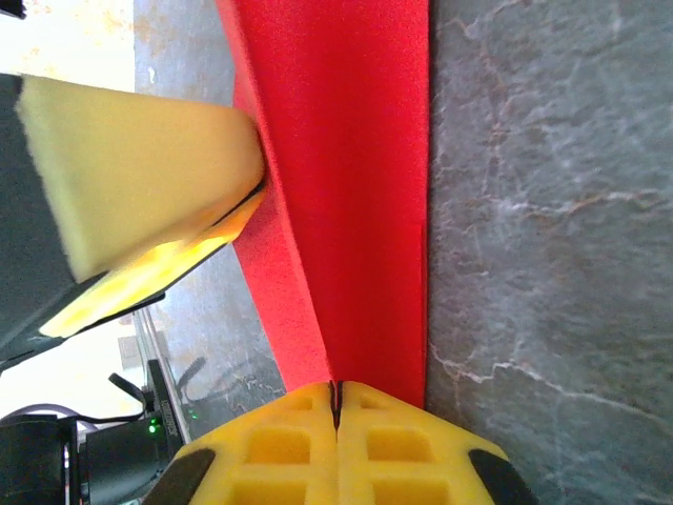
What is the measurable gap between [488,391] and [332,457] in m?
0.03

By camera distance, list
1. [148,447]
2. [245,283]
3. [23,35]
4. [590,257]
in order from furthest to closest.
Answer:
[23,35] → [148,447] → [245,283] → [590,257]

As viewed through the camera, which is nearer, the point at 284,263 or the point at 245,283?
the point at 284,263

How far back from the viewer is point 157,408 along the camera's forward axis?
1.252ft

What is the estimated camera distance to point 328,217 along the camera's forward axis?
0.276 feet

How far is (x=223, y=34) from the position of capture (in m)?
0.18

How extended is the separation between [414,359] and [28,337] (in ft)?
0.25

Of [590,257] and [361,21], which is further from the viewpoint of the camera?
[361,21]

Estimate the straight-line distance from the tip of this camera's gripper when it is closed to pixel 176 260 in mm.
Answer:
51

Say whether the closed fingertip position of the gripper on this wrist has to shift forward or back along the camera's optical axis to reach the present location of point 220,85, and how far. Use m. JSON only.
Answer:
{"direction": "forward", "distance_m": 0.095}

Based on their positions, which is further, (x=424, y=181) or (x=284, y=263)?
(x=284, y=263)

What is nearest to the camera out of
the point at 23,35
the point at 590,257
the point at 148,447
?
the point at 590,257

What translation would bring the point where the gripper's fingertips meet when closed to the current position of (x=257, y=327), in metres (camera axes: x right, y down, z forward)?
(-0.034, -0.003, 0.073)

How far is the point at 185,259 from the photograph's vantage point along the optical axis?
101 millimetres

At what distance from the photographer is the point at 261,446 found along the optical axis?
0.07 metres

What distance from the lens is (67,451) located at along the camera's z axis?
315 millimetres

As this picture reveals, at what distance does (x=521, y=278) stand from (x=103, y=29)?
1.894ft

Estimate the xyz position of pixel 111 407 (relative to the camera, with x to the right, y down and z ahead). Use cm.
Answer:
(-36.7, 25.4, 65.2)

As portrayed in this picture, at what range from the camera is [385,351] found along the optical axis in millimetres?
85

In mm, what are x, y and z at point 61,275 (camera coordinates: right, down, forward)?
(-48, 4, 70)

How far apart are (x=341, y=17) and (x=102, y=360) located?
2.274 feet

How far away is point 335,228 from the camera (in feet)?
0.28

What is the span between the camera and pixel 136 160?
0.07 m

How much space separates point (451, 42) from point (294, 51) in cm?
2.9

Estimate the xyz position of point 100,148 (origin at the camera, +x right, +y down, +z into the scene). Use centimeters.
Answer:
(-4.1, -1.7, 7.0)

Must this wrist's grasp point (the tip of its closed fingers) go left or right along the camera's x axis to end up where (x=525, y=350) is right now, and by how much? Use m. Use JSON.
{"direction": "right", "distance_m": 0.028}

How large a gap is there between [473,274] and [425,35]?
4.4cm
